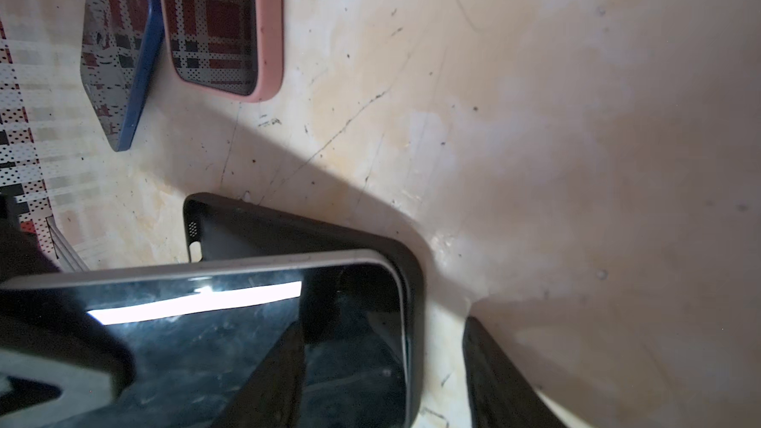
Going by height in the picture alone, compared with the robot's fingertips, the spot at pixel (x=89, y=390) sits lower.
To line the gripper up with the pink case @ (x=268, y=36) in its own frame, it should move 4.0cm to the left and 8.3cm up.
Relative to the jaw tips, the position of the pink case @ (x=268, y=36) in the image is higher.
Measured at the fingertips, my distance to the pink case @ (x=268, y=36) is 10.8cm.
